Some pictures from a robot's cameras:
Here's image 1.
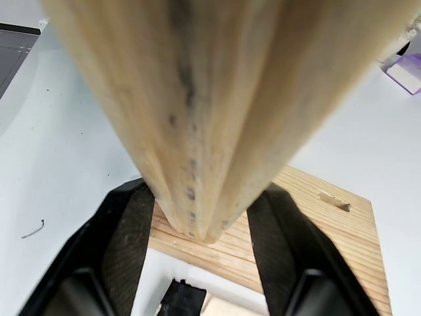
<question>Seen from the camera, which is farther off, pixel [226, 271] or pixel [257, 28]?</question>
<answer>pixel [226, 271]</answer>
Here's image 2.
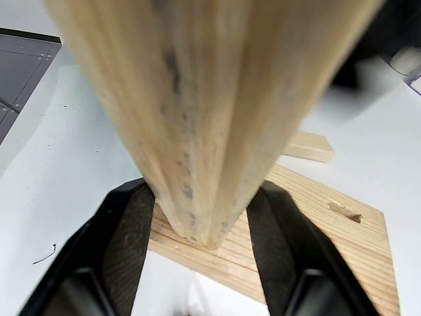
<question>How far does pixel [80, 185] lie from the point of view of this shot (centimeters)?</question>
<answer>about 18.9 cm</answer>
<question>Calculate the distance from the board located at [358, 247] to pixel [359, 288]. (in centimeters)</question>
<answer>about 13.2 cm</answer>
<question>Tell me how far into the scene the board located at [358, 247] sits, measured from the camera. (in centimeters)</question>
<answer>about 15.6 cm</answer>
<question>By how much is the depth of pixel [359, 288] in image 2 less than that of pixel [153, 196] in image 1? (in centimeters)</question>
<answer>3.6 cm</answer>
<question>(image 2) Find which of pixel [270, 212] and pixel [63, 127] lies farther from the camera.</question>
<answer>pixel [63, 127]</answer>
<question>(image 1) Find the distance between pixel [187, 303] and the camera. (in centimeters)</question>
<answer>about 15.0 cm</answer>
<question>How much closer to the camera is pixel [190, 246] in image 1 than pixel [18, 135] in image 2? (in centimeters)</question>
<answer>4.8 cm</answer>
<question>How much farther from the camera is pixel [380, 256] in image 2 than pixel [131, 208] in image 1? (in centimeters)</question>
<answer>8.8 cm</answer>
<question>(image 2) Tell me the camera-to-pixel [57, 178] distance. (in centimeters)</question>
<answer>about 18.8 cm</answer>
